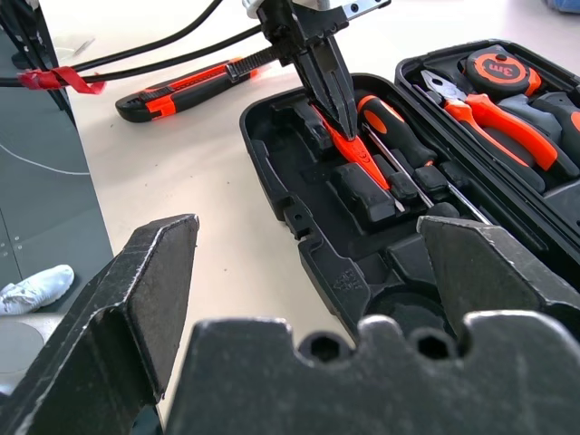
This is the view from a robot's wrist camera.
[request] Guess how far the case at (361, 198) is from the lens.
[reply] 23.4 centimetres
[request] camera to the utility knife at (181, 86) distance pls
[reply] 32.5 centimetres
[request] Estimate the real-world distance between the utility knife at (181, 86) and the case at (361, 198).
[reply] 19.9 centimetres
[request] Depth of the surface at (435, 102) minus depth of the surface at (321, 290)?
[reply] 8.2 centimetres
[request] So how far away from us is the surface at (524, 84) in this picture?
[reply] 30.2 centimetres
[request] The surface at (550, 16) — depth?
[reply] 38.2 centimetres
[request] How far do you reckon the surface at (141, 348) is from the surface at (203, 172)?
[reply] 22.0 centimetres
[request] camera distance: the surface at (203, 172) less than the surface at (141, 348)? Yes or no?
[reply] No
